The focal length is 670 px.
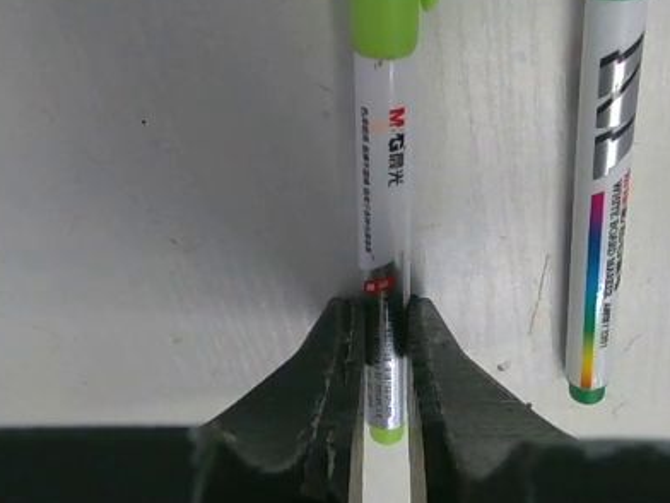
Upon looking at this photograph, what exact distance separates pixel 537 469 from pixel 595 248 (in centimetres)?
10.5

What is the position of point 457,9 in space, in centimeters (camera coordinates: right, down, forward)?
(2.1, -4.1, 11.0)

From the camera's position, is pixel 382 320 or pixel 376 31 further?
pixel 382 320

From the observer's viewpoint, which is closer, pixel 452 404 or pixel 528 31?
pixel 452 404

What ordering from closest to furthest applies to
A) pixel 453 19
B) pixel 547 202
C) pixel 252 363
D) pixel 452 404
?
1. pixel 452 404
2. pixel 453 19
3. pixel 547 202
4. pixel 252 363

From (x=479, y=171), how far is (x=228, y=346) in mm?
70

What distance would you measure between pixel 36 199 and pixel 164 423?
69 millimetres

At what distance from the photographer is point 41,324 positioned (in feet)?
0.497

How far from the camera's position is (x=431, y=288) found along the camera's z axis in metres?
0.148

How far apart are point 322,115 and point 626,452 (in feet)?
0.319

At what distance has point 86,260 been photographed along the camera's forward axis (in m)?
0.141

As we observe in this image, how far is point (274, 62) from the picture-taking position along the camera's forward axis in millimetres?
115

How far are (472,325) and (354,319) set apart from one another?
40 millimetres

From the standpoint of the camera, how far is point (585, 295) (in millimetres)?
139

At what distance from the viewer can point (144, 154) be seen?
12.6 centimetres

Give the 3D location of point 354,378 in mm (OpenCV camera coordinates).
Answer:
(3, 20, 104)

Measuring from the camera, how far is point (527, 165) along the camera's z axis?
0.129m

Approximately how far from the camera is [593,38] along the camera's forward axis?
107 mm

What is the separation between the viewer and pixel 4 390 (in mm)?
164

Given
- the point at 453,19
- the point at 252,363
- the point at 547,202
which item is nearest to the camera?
the point at 453,19

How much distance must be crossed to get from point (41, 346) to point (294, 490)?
0.125m

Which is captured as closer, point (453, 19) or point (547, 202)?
point (453, 19)

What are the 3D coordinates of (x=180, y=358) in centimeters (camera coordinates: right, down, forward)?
(-3.5, 2.5, 15.9)
